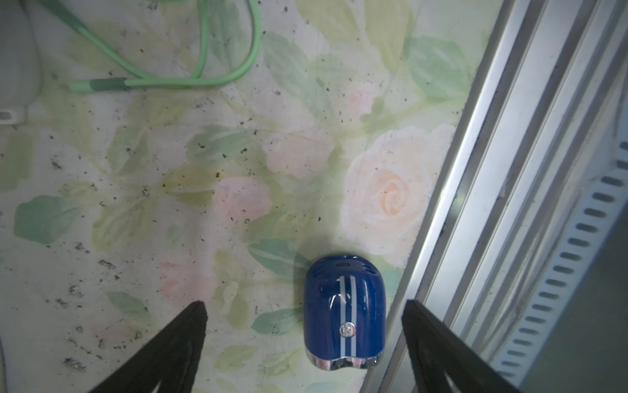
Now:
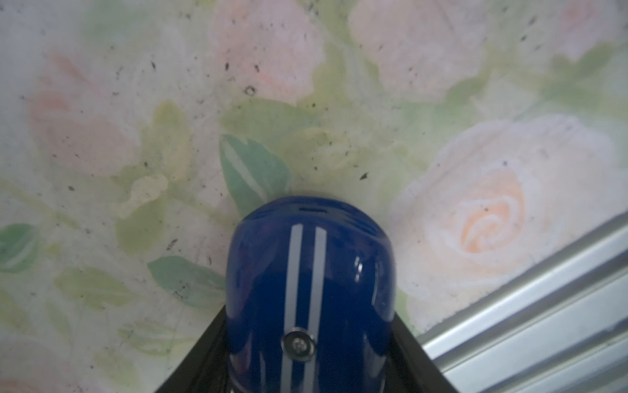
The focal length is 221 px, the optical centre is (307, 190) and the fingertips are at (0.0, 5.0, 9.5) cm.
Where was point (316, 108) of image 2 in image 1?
[278, 207]
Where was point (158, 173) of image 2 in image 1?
[230, 282]
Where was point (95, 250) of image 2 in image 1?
[223, 337]
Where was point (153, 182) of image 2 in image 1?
[231, 287]
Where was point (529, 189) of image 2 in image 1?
[396, 170]
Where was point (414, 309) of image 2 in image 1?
[391, 259]
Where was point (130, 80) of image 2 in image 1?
[197, 252]
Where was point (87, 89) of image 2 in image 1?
[181, 268]
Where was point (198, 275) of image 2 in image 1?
[277, 316]
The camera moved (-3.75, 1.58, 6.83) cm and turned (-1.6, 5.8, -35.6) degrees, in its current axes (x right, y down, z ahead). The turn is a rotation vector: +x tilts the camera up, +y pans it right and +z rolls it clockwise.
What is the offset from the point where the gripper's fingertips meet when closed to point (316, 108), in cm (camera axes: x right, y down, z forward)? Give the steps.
In image 1: (278, 207)
Lens distortion: small, but non-square pixels can throw off triangulation
Depth ≈ 7.6 cm
Right of the camera ≈ 0.3 cm
Down from the camera ≈ -2.6 cm
From the fingertips = (right, down, depth) - fingertips = (0.3, -2.6, 7.6) - (0.0, 5.0, 9.5) = (0.3, -7.6, -1.9) cm
Between the fingers? no
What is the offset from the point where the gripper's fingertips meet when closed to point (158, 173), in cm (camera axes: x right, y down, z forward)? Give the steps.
In image 1: (230, 282)
Lens distortion: small, but non-square pixels can throw off triangulation
Depth ≈ 8.6 cm
Right of the camera = (x - centre x) · depth / focal length = (158 - 307) · 8.6 / 221 = -5.8 cm
Down from the camera = (y - centre y) · depth / focal length = (173 - 190) · 8.6 / 221 = -0.7 cm
From the fingertips = (right, down, depth) - fingertips = (-5.8, -0.7, 8.6) - (0.0, 5.0, 9.5) = (-5.8, -5.7, -0.9) cm
Between the fingers? no
